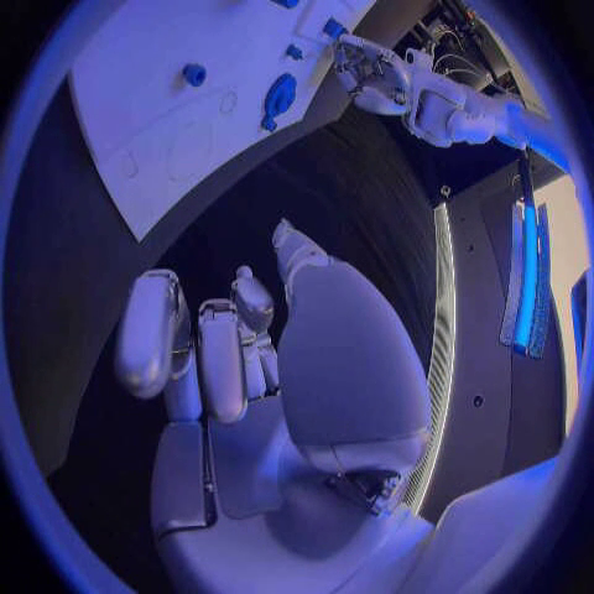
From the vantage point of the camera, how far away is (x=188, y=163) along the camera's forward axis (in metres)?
0.149

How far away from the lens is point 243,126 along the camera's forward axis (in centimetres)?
18.3

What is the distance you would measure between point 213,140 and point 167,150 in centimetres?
6.8

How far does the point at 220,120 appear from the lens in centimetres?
14.1

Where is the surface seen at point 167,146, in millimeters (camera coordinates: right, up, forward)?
(-119, 114, 105)

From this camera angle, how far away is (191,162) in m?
0.151

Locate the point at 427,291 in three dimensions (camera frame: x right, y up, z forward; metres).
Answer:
(1.425, 0.044, 1.411)

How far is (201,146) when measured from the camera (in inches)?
5.80

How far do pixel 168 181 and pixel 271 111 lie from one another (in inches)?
6.57

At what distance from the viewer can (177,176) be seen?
0.145 m

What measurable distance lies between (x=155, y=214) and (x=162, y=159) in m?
0.062

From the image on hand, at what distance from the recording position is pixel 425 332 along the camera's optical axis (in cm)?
132.6

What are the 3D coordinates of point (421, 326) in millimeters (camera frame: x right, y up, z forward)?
(1186, -218, 1250)

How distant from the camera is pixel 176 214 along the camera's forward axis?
202 mm

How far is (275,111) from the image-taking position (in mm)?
192
